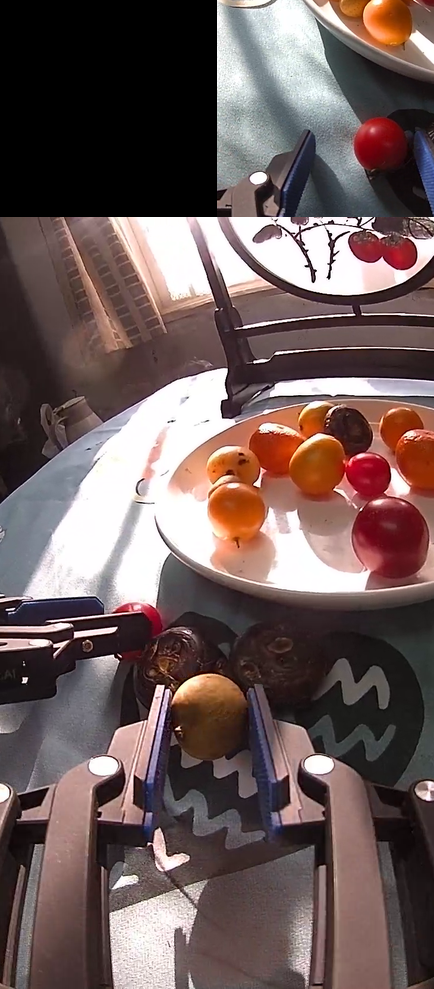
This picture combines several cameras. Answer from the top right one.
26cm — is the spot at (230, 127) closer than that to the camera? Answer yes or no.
Yes

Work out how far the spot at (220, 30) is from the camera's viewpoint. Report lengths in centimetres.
16.0cm from the camera.

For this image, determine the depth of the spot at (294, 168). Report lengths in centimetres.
Somewhere near 9.1cm.

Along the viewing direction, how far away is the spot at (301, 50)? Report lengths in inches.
Roughly 6.4in from the viewpoint.

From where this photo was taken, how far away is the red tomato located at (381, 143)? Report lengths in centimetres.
11.6cm or so.

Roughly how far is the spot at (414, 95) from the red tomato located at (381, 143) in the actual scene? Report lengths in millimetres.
Somewhere around 61mm.

